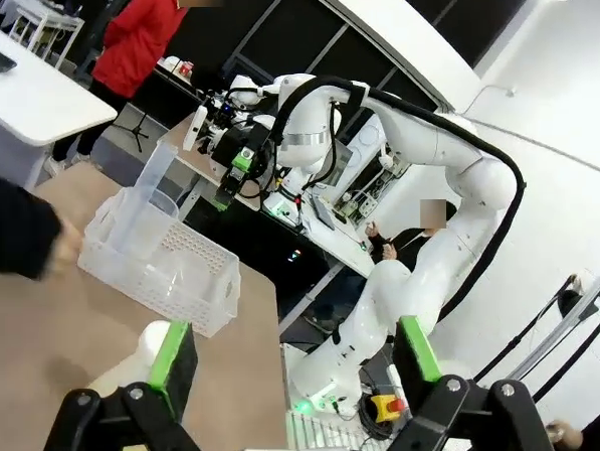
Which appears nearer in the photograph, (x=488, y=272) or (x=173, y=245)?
(x=173, y=245)

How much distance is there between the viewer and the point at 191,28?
398.6cm

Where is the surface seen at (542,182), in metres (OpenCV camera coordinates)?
(2.300, -0.406, 2.911)

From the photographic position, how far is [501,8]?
402.8 centimetres

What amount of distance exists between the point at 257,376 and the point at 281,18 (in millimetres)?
4553

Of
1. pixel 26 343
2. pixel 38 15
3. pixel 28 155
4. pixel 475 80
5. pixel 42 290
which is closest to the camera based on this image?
pixel 26 343

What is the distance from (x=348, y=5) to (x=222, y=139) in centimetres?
426.7

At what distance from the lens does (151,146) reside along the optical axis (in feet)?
12.430

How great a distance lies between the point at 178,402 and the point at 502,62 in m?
5.757

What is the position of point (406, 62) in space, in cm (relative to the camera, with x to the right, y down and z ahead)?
(142.0, -215.4, 437.3)

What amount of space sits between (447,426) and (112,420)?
3.63 inches

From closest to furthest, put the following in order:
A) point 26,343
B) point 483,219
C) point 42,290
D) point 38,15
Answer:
point 26,343
point 42,290
point 483,219
point 38,15

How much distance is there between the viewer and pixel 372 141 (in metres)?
4.542

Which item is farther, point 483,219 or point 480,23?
point 480,23

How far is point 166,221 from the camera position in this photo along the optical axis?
706 mm

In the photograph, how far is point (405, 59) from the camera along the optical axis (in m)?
4.329

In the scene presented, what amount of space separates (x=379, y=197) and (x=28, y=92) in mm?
4786

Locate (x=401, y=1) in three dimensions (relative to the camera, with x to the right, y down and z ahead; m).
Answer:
(1.311, -2.867, 3.937)

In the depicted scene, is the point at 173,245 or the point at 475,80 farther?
the point at 475,80

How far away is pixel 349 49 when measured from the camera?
448.5 centimetres

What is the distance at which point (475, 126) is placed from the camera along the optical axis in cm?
430.9

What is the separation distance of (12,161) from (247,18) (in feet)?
10.857

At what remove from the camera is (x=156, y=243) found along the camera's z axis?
2.305 ft
